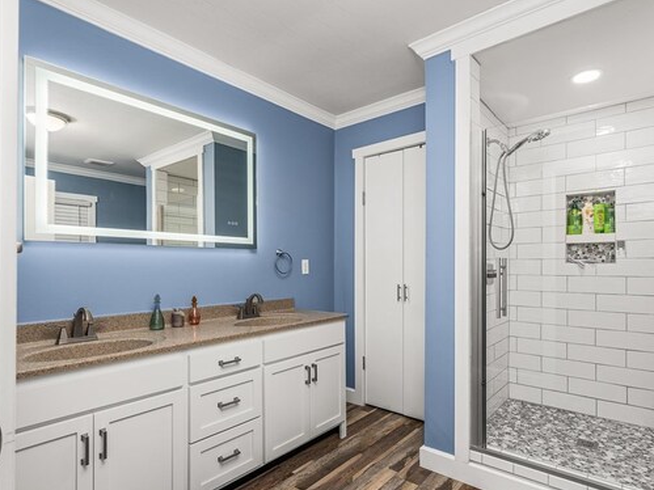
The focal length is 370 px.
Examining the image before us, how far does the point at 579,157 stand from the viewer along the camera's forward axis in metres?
2.55

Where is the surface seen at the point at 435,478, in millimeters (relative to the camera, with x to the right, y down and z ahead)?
(639, 1367, 2072)

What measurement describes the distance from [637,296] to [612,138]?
44.6 inches

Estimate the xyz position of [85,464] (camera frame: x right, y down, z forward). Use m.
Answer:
(-0.95, 0.87, 1.54)

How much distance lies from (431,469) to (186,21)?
2992 mm

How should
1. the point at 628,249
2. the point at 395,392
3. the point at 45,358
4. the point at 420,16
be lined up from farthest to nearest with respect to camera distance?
the point at 395,392, the point at 628,249, the point at 420,16, the point at 45,358

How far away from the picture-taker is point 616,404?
2.48m

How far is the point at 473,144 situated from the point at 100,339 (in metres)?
2.27

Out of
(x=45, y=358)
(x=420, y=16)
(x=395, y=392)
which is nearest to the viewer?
(x=45, y=358)

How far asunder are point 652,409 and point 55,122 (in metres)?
4.01

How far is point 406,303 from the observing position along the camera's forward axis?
3024mm

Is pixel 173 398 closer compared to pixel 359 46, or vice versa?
pixel 173 398

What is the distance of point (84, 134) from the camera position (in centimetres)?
215

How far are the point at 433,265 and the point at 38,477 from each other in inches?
80.2

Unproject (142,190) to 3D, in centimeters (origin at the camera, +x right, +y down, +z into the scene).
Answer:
(-109, -32, 234)

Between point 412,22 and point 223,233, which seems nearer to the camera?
point 412,22

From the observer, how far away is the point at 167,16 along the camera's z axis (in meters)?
2.19

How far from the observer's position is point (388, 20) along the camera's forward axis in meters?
2.10

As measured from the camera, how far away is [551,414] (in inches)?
104

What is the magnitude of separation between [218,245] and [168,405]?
1.12 meters

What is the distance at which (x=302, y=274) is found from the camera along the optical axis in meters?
3.20

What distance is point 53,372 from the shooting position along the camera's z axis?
1.48m

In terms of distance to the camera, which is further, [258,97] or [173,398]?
[258,97]
